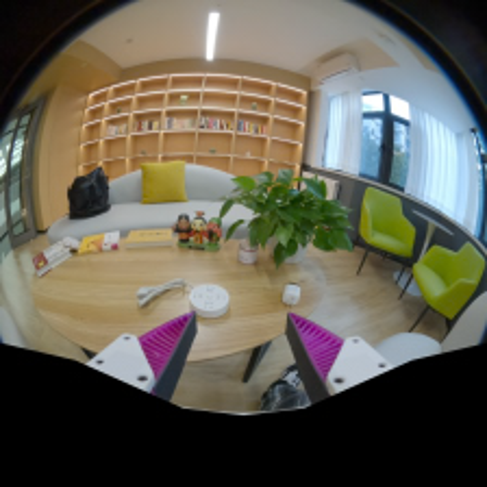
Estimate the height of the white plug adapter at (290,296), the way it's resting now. 61 mm
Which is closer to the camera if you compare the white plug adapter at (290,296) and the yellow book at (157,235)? the white plug adapter
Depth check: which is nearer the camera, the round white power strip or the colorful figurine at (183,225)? the round white power strip
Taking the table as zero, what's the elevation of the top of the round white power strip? 32 mm
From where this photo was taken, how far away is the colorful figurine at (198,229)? 714 mm
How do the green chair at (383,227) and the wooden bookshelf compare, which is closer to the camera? the green chair
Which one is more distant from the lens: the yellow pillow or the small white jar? the yellow pillow
